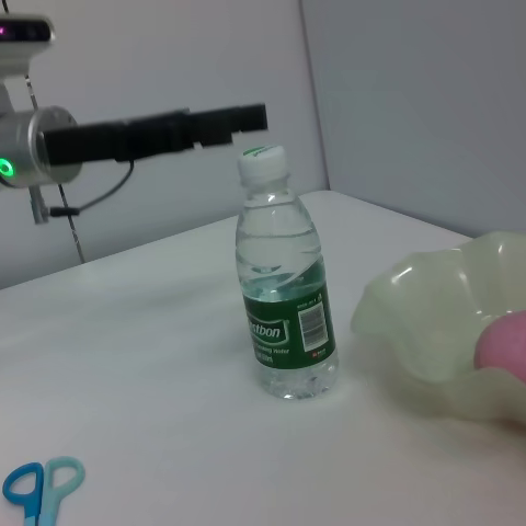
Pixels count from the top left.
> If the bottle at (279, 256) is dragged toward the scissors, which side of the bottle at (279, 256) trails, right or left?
right
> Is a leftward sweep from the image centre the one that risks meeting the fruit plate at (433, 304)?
no
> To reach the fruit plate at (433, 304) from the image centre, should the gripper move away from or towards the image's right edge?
towards
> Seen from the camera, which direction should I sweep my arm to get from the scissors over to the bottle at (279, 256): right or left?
right
